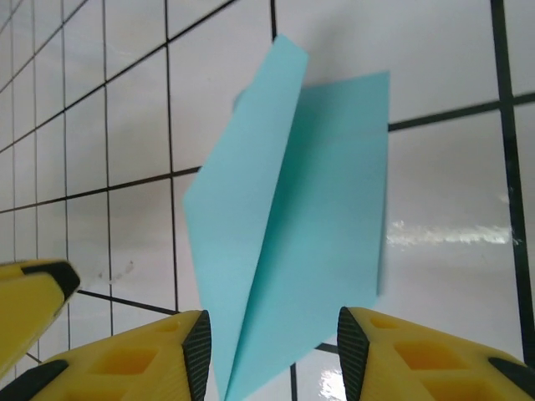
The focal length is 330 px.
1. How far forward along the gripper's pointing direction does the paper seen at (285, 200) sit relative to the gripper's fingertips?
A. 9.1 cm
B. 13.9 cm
A
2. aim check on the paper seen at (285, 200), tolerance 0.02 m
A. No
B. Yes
B
